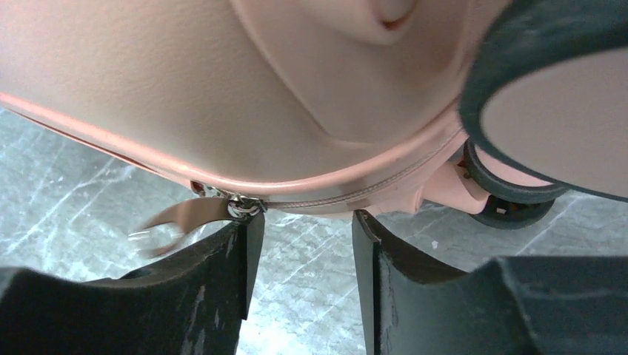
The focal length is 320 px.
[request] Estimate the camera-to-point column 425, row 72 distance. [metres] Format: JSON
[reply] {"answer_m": 0.068}
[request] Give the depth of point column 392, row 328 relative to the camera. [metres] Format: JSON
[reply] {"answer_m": 0.069}
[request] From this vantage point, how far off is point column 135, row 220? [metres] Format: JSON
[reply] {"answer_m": 0.291}
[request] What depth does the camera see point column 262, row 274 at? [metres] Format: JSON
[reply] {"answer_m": 0.239}
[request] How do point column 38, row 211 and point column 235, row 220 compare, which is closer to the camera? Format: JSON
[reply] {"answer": "point column 235, row 220"}
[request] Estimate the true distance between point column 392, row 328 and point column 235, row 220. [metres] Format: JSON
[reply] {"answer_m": 0.073}
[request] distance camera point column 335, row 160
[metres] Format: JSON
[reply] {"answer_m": 0.090}
